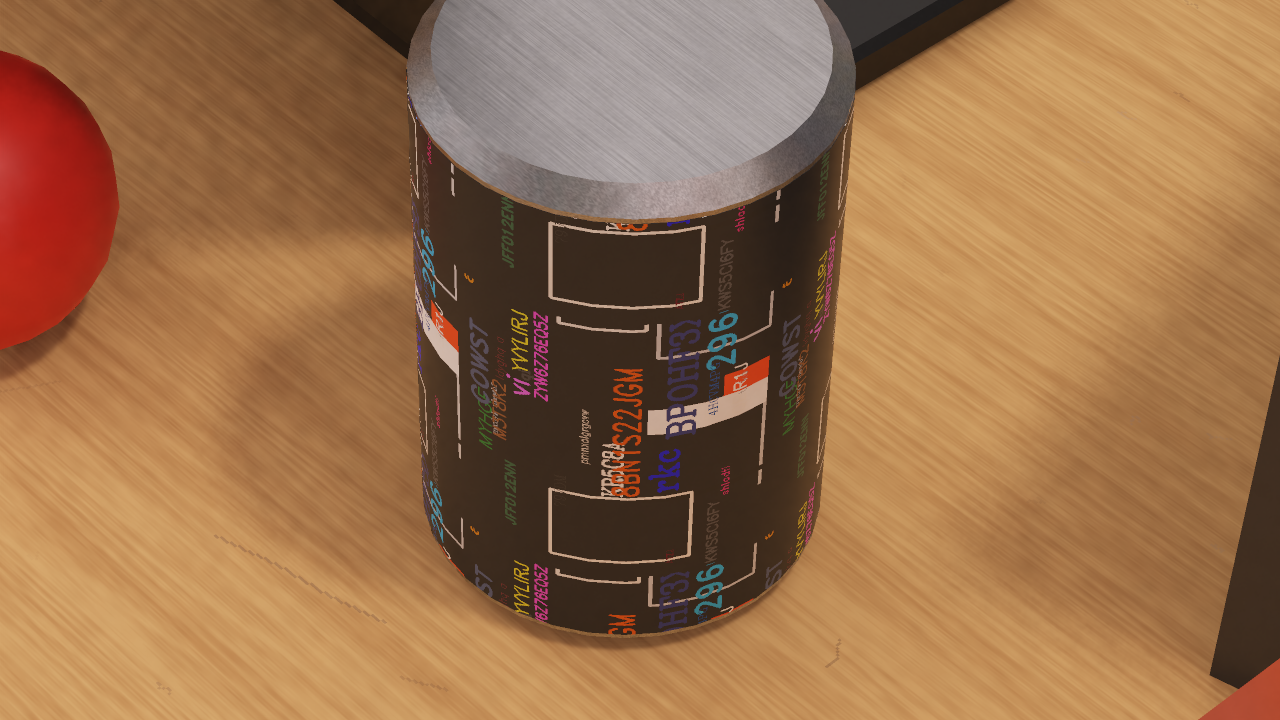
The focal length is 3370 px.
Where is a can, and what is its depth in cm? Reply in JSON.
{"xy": [626, 297], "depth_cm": 54.2}
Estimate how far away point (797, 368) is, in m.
0.573
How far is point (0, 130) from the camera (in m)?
0.621
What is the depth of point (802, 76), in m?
0.548
